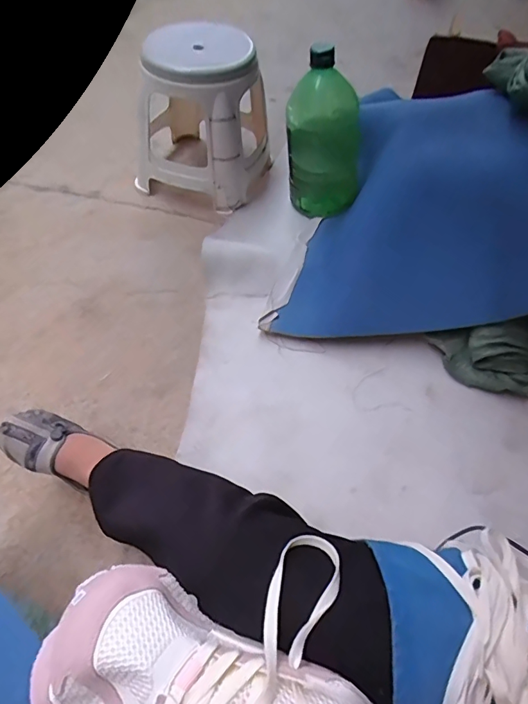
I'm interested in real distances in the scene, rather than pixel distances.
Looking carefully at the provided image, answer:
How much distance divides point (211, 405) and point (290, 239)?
18.42 inches

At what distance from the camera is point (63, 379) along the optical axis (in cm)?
85.3

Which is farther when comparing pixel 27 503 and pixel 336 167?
pixel 336 167

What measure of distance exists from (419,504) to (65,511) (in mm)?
564

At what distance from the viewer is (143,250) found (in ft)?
3.618

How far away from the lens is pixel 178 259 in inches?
42.30

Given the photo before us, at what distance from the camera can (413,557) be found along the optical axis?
0.351 meters

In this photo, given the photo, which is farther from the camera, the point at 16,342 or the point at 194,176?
the point at 194,176

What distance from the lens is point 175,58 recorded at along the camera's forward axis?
100.8 centimetres

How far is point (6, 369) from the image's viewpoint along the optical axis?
2.845ft

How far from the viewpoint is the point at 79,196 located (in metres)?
1.208

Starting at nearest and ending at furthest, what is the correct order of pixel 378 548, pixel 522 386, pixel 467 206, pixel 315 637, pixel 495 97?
pixel 315 637 < pixel 378 548 < pixel 522 386 < pixel 495 97 < pixel 467 206

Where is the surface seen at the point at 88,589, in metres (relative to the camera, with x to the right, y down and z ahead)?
(-0.119, 0.161, 0.310)

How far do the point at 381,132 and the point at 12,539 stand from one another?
115.7 centimetres

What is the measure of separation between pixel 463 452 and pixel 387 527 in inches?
7.14

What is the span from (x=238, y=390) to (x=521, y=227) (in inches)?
30.88

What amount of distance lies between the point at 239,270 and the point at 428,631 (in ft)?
2.641

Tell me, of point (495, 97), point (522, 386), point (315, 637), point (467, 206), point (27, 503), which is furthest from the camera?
point (467, 206)

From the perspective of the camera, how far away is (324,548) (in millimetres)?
335

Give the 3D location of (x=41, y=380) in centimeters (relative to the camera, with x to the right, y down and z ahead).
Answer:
(-41.5, 5.3, 85.2)

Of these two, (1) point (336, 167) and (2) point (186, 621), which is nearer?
(2) point (186, 621)

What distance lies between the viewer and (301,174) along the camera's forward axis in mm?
1102

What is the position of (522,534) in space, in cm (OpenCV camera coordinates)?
(40.9, 28.9, 72.3)
